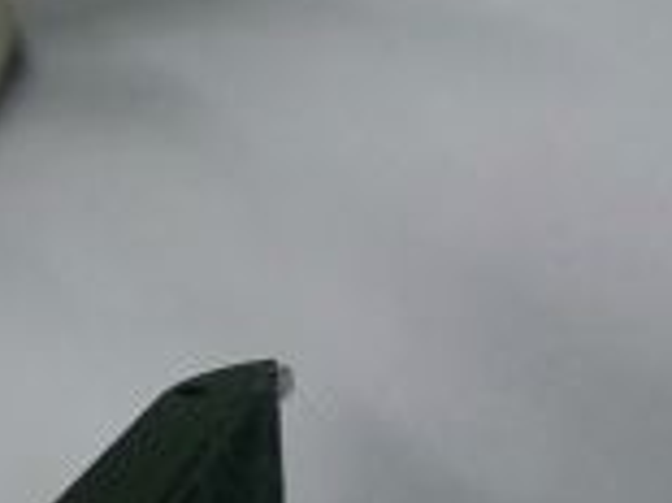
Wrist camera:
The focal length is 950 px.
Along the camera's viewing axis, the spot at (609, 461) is 0.123 m out.
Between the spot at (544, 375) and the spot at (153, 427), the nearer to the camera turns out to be the spot at (153, 427).
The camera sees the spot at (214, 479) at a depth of 0.080 m.
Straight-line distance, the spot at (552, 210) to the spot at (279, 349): 0.049 m.
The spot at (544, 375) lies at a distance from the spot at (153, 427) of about 0.067 m.
